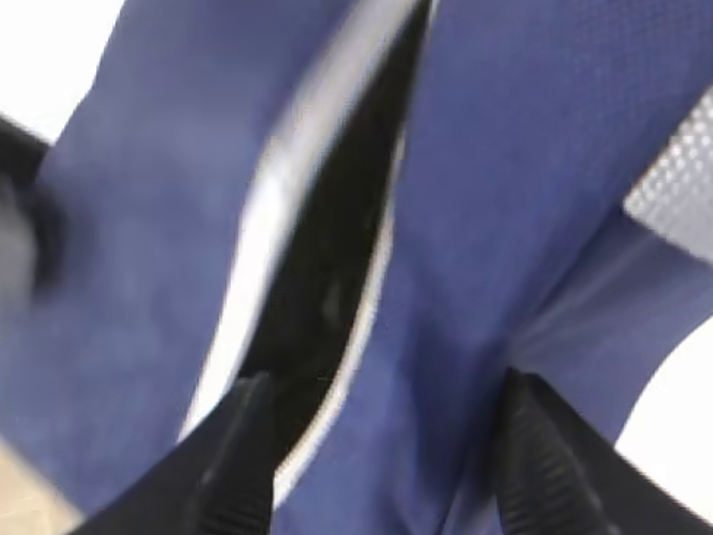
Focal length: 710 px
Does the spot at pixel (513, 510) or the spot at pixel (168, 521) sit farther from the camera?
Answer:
Probably the spot at pixel (513, 510).
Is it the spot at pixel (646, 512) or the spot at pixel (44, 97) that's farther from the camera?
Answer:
The farther one is the spot at pixel (44, 97).
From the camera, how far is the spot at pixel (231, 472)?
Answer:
0.093 meters or so.
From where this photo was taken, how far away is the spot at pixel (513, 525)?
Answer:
Looks like 0.109 meters.
